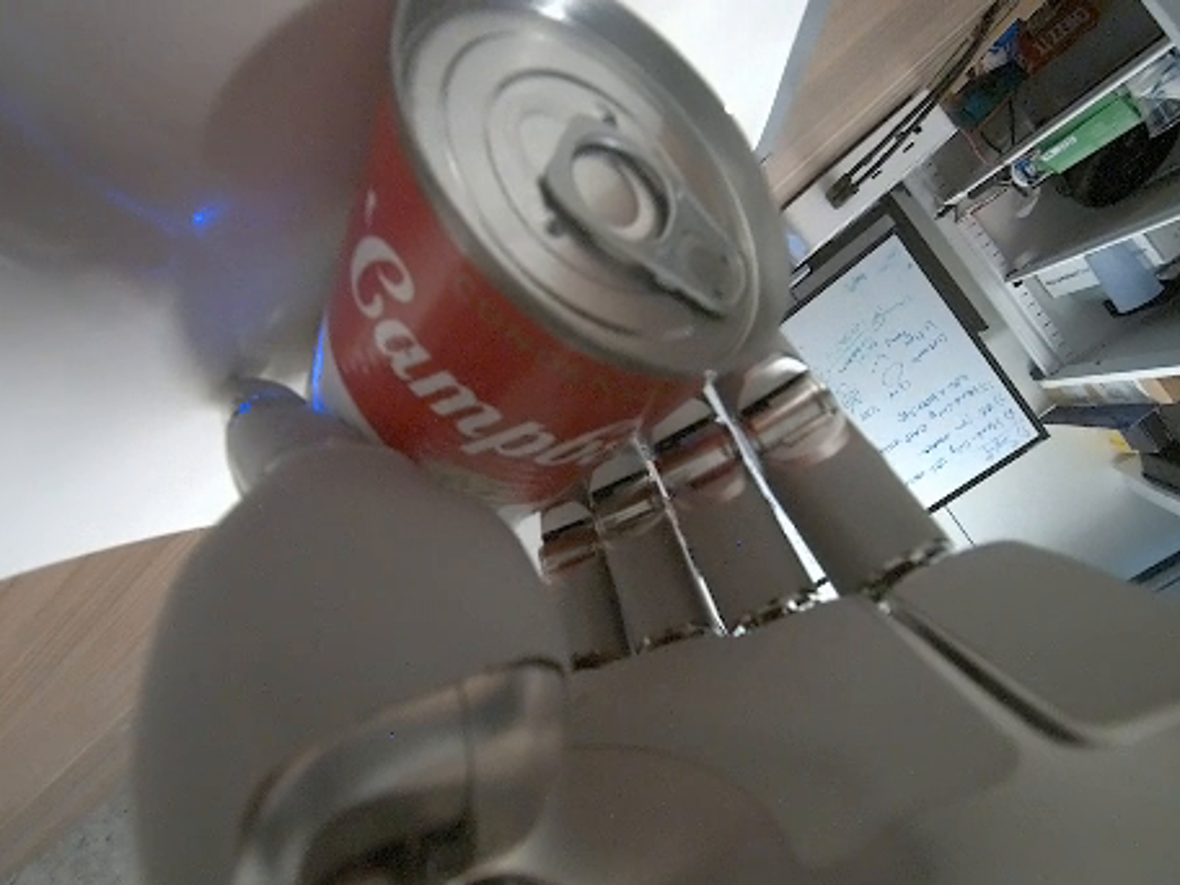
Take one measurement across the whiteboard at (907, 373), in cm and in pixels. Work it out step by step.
True size ≈ 78.2 cm
Edges: (836, 278), (984, 475)
Apparent size = √((984 - 836)² + (475 - 278)²) = 246 px
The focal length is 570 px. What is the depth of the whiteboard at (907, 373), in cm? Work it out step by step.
Depth = focal length × true size / apparent size = 570 × 78.2 / 246 = 181.2 cm
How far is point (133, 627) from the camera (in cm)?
27.4
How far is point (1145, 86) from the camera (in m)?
1.21
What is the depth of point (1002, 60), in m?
1.59
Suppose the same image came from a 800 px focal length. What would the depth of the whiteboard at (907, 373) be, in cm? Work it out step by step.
Depth = focal length × true size / apparent size = 800 × 78.2 / 246 = 254.3 cm
